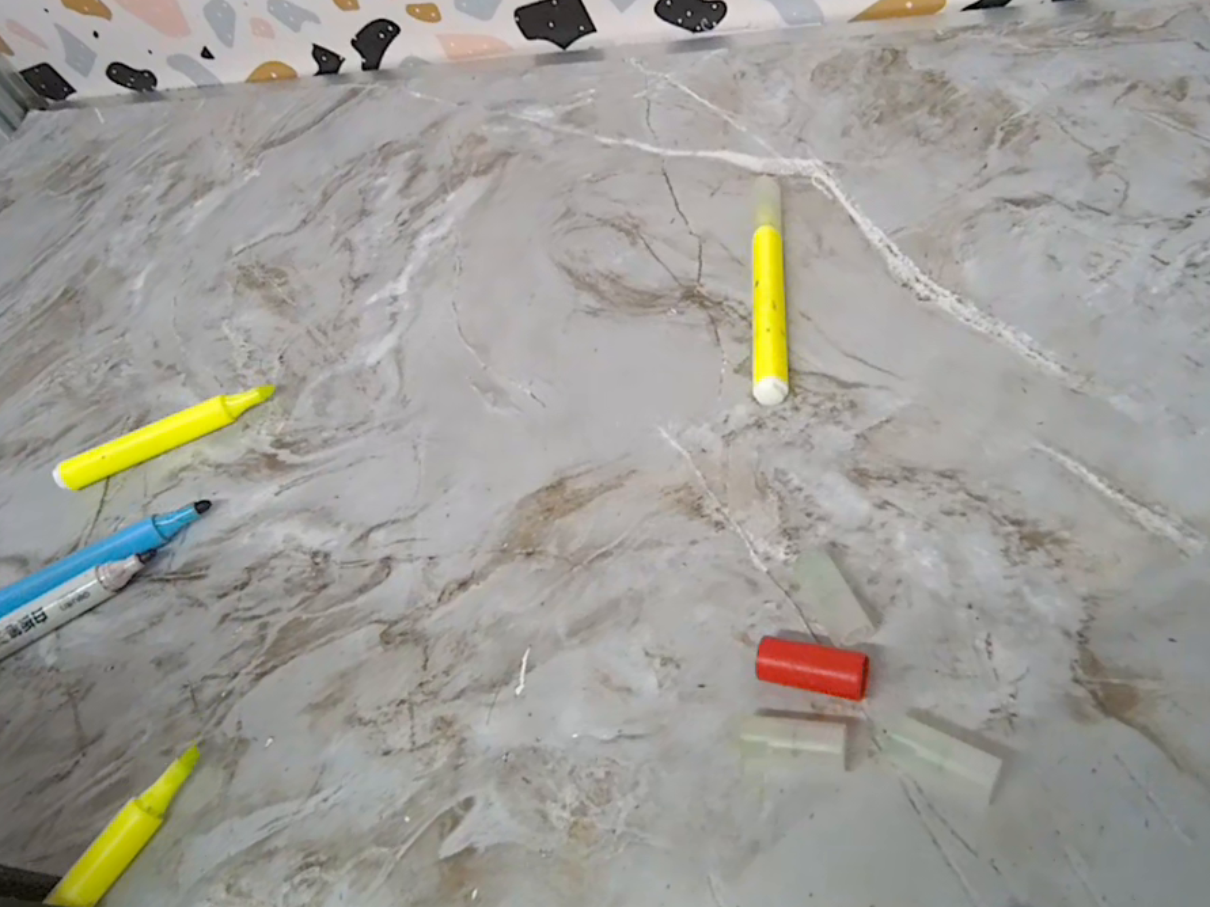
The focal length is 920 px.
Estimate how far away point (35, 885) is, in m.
0.34
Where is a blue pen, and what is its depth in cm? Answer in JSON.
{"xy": [155, 531], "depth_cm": 44.2}
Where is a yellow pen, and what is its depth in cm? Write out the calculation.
Position in the image: (219, 412)
Endpoints: (58, 481), (274, 389)
Apparent size = √((274 − 58)² + (481 − 389)²) = 235 px
Physical size ≈ 12.0 cm
Distance from the camera = focal length × physical size ÷ apparent size = 920 × 12.0 ÷ 235 = 47.0 cm
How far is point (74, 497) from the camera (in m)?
0.49
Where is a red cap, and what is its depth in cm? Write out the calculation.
Position in the image: (807, 667)
Endpoints: (757, 655), (867, 679)
Apparent size = √((867 − 757)² + (679 − 655)²) = 113 px
Physical size ≈ 3.9 cm
Distance from the camera = focal length × physical size ÷ apparent size = 920 × 3.9 ÷ 113 = 31.8 cm
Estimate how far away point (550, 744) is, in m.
0.34
